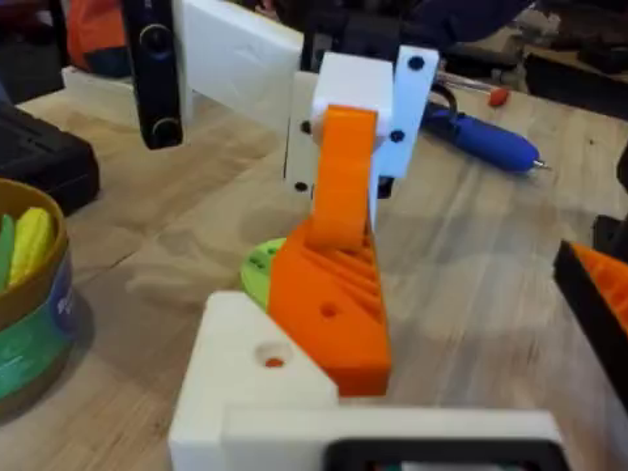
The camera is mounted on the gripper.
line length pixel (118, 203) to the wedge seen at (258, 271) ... 18.0 centimeters
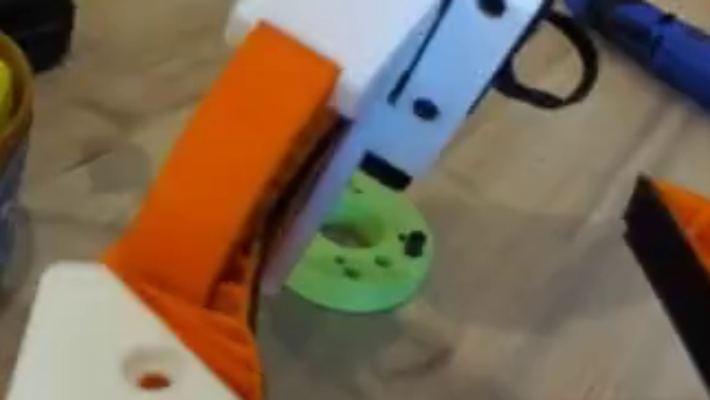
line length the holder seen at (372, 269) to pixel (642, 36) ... 38.4 centimeters
